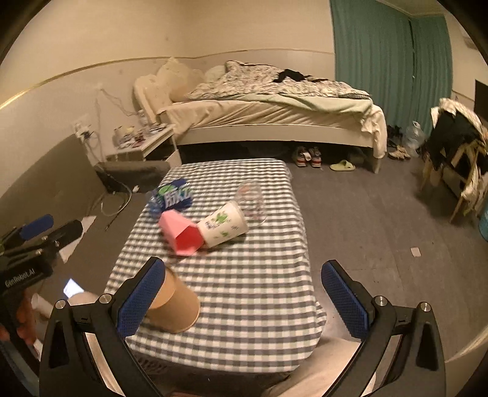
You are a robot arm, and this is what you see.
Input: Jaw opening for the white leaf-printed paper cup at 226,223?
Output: about 6 centimeters
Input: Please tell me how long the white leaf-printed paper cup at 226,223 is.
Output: about 8 centimeters
